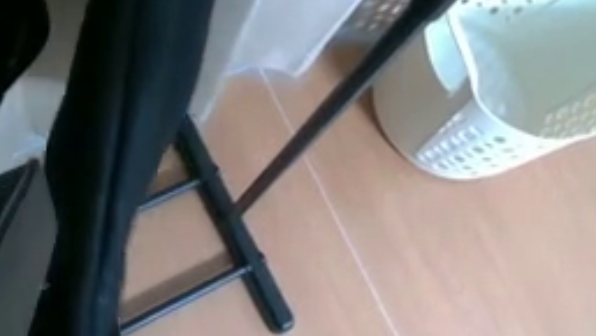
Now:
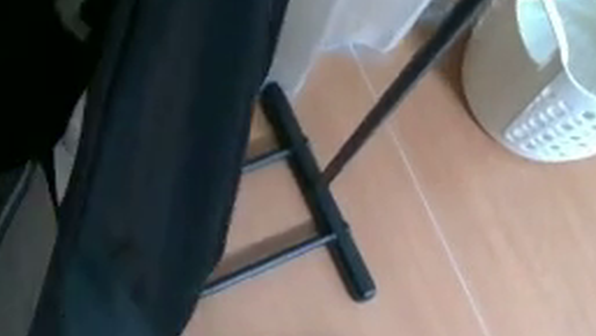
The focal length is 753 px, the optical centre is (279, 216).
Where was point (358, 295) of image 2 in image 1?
[276, 327]
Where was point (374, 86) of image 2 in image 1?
[287, 111]
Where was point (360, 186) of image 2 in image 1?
[273, 213]
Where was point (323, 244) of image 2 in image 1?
[238, 276]
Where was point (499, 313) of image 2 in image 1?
[418, 335]
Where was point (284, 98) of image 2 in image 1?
[192, 126]
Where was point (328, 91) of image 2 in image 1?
[237, 117]
